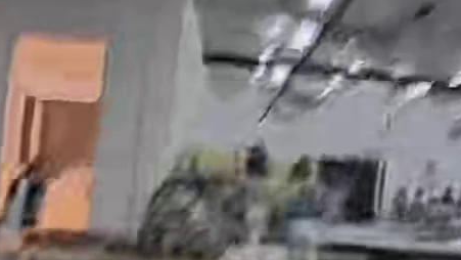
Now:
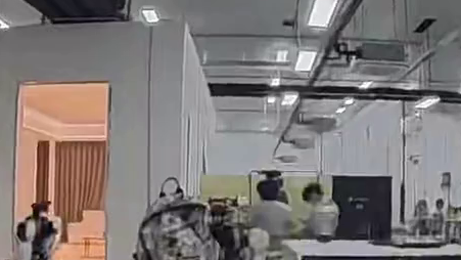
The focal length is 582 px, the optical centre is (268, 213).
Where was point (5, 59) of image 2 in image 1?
[2, 11]
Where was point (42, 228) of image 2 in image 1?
[32, 188]
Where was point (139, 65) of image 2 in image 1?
[138, 28]
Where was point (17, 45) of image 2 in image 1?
out of view
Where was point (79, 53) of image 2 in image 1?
[77, 11]
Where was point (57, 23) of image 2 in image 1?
out of view
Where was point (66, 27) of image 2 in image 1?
out of view
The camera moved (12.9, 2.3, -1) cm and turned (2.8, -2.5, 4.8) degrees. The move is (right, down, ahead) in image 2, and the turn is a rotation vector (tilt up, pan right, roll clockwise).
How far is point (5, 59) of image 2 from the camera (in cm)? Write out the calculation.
Same point in image 1: (2, 11)
Lens distortion: too large to triangulate
Estimated depth: about 631.9 cm
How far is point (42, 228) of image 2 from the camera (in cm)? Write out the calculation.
Same point in image 1: (32, 188)
Lens distortion: too large to triangulate
Estimated depth: about 365.9 cm
